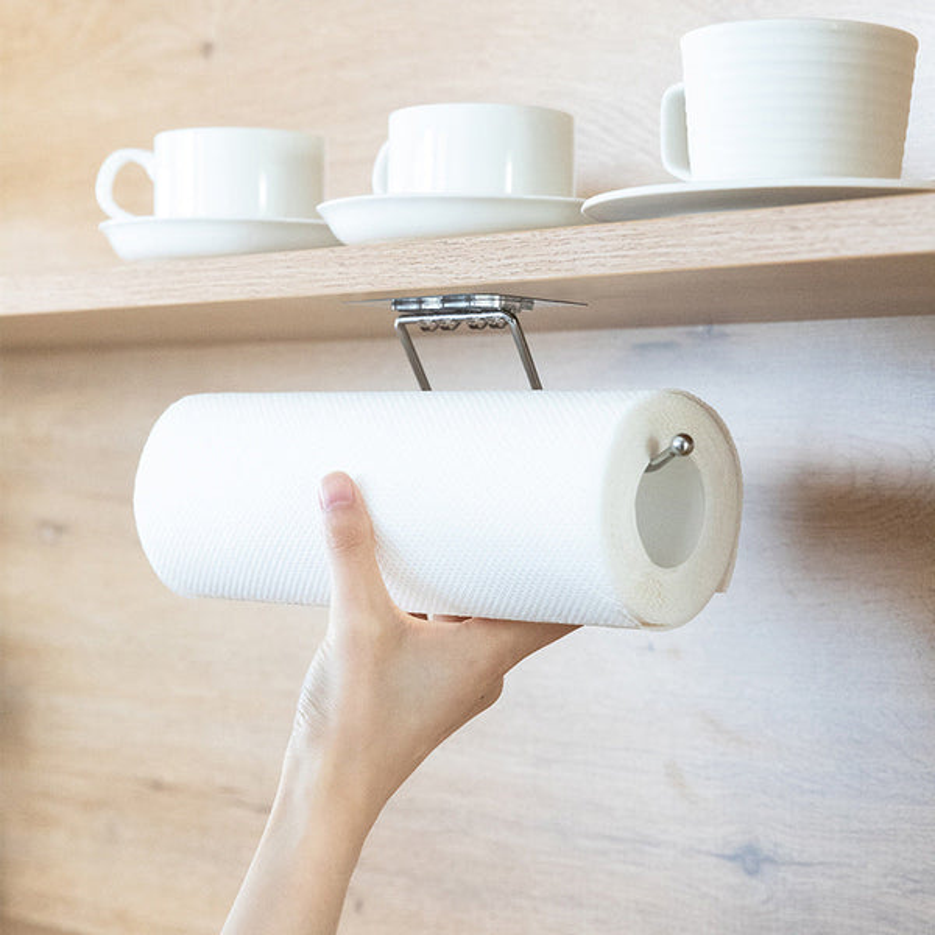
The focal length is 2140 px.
Which thing is bigger actually, the paper towel roll or the white saucer at (737, 197)?
the paper towel roll
What is the longest dimension of the white ceramic cup at (789, 100)?
0.096 metres
